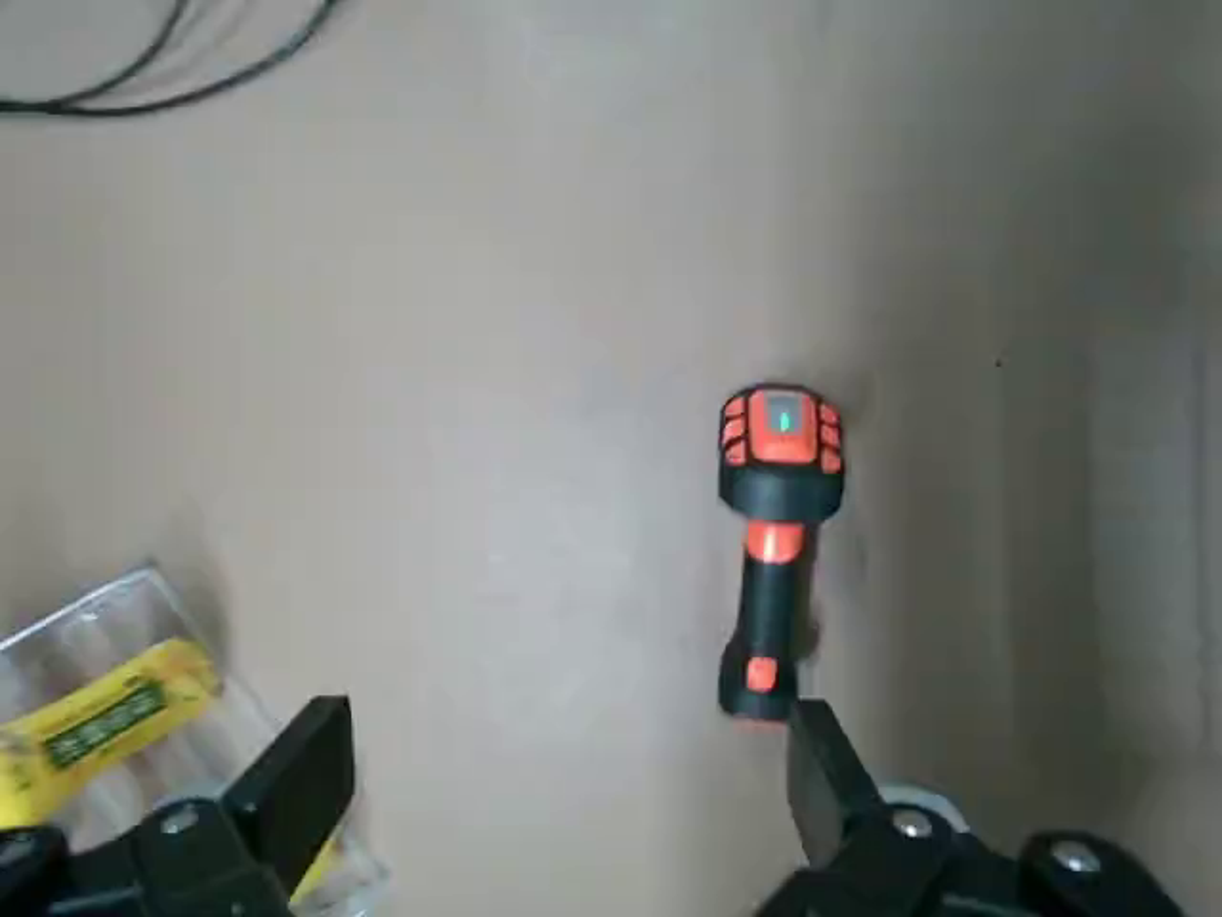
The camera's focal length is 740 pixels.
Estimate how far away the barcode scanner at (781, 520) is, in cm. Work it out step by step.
Actual size ≈ 19.5 cm
Edges: (780, 719), (782, 385)
Apparent size = √((782 − 780)² + (719 − 385)²) = 334 px
Depth = focal length × actual size ÷ apparent size = 740 × 19.5 ÷ 334 = 43.2 cm
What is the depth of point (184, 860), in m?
0.101
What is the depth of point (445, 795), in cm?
55.3
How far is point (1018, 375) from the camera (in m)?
0.448
